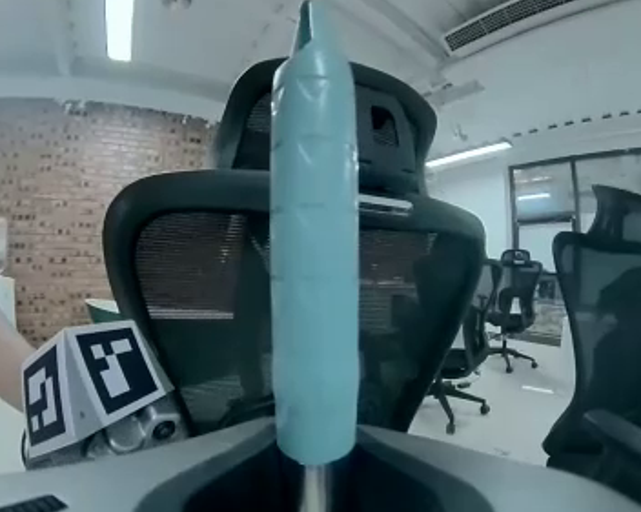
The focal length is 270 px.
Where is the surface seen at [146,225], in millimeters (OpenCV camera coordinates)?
(-164, -32, 235)

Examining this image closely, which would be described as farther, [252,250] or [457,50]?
[457,50]

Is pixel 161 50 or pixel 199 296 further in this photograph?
pixel 161 50

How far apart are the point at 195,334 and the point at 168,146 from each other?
2.71 meters

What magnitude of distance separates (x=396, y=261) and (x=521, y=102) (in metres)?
3.53

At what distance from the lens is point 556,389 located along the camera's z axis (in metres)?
1.70

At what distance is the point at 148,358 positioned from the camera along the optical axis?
0.17 metres

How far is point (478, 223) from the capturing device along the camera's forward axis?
1.244 feet

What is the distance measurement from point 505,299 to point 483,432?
1525 millimetres

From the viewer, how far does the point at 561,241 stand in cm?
58.4

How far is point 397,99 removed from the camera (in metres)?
0.30

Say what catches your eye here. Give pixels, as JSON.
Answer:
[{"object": "teal grip", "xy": [312, 261]}]

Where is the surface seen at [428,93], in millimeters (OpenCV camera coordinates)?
(1125, -1720, 2604)

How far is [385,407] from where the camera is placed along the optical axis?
43.1cm

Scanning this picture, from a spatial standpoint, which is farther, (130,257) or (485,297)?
(485,297)

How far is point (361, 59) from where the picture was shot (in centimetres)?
227.8

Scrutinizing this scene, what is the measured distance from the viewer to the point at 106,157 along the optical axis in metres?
2.04

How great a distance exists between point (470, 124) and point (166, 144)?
3551mm
